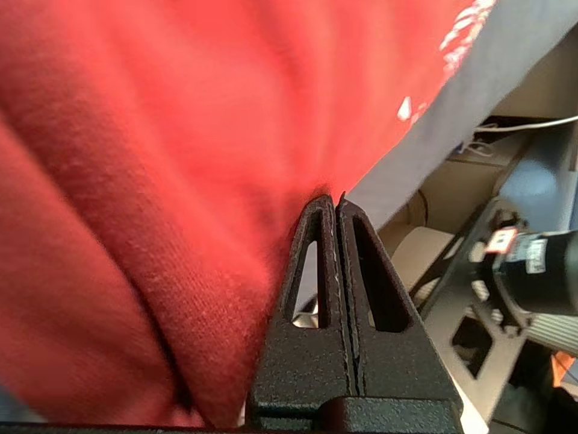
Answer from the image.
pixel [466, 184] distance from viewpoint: 112.0 centimeters
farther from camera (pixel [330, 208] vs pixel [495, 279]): Pixel [495, 279]
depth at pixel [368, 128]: 14.8 centimeters
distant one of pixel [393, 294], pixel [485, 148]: Pixel [485, 148]
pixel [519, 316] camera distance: 38.2 centimeters
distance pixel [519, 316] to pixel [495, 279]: 5.1 centimeters
